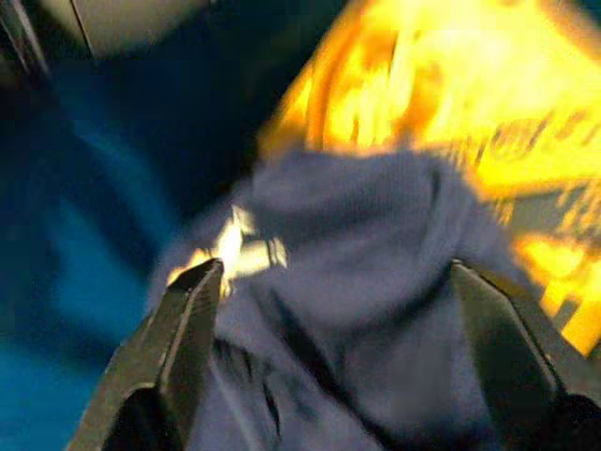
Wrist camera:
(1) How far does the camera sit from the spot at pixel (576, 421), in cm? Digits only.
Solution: 6.8
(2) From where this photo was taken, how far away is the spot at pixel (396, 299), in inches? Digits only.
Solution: 4.5
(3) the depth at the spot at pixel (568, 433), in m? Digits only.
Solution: 0.071
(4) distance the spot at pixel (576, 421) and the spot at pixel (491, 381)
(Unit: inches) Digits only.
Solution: 0.8
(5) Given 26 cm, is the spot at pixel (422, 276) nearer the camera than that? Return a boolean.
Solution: True
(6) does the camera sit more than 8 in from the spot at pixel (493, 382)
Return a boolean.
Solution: False
